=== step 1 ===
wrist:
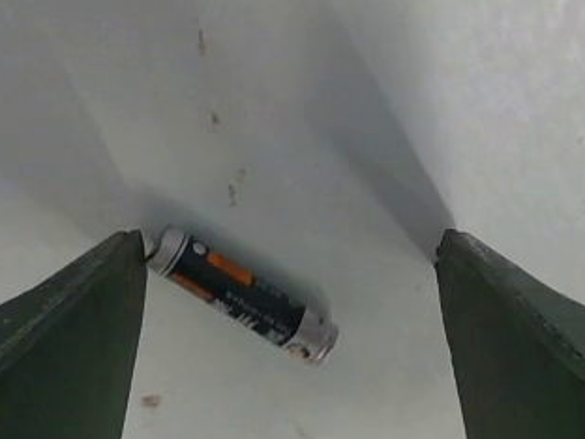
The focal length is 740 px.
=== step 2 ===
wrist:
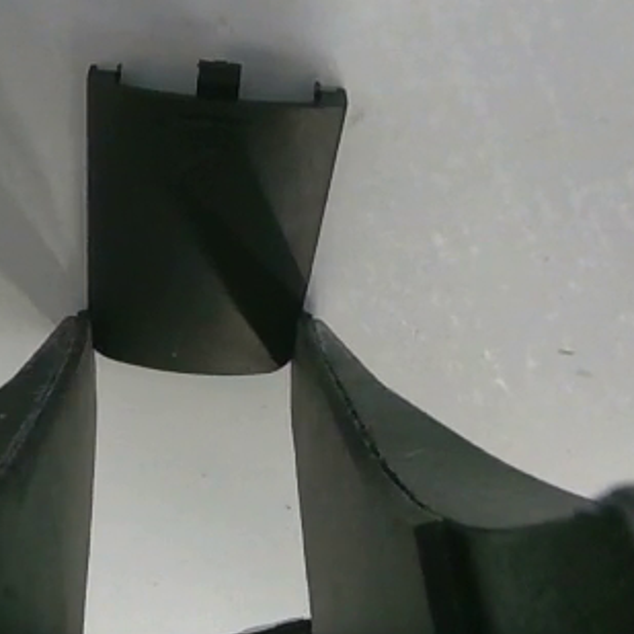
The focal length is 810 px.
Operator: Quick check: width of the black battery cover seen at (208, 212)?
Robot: about 3.8cm
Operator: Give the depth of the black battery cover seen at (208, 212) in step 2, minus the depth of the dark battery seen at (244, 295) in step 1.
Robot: -2.5cm
